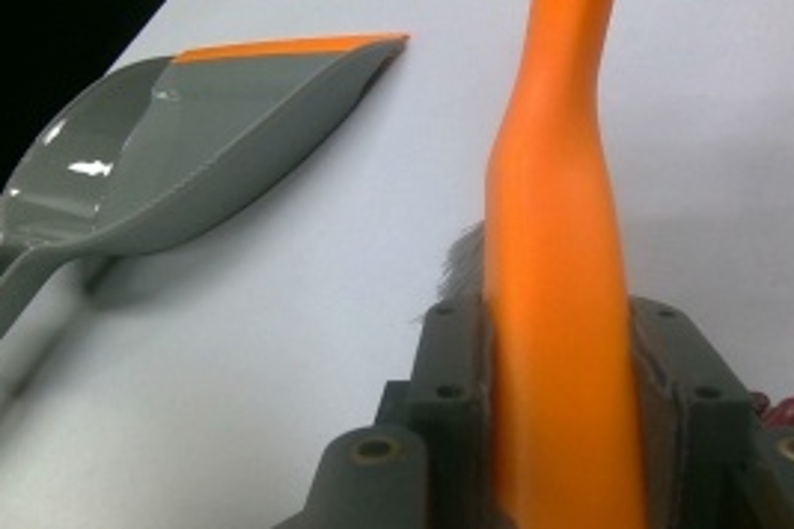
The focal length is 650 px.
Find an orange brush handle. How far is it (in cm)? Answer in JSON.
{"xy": [560, 325], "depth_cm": 8.9}
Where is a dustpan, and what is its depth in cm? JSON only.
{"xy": [188, 135], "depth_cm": 31.3}
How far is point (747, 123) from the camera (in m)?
0.171
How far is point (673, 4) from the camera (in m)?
0.210
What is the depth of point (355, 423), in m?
0.176
